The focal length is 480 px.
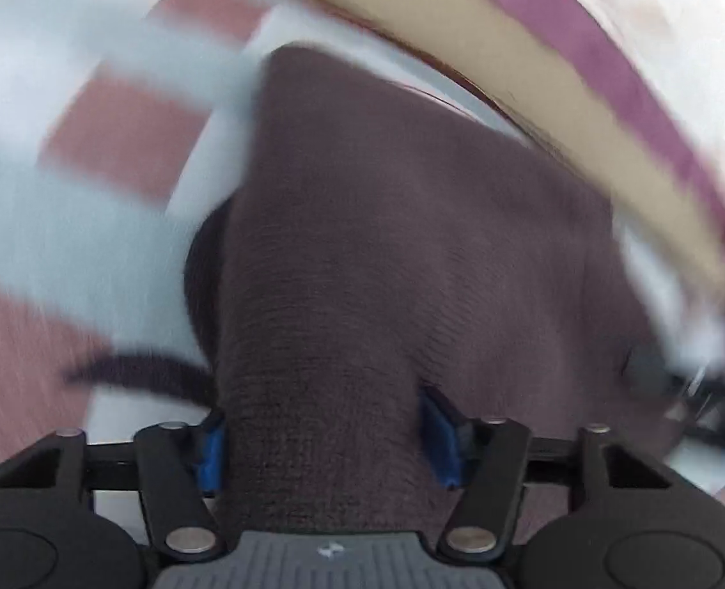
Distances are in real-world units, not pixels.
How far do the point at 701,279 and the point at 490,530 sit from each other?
657 mm

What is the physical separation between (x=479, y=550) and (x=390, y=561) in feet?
0.044

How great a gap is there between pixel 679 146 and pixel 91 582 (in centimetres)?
52.1

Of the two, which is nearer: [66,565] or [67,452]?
[66,565]

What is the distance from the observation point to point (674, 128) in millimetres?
369

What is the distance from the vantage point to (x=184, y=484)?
0.075 meters

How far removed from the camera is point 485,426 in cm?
10.8

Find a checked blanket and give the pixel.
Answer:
(2, 214)

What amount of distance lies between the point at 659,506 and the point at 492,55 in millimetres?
376

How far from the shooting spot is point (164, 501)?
69mm

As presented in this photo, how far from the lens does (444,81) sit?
1.236 feet

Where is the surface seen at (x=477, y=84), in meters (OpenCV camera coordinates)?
(0.101, -0.182, 0.379)

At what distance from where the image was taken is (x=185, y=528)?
63 millimetres

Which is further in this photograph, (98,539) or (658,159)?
(658,159)

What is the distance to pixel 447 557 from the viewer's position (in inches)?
2.41

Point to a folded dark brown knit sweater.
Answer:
(387, 253)

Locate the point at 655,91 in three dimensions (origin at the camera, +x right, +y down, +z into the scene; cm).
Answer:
(26.4, -18.2, 34.3)

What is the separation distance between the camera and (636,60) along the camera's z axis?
324 millimetres

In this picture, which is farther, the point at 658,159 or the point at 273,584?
the point at 658,159
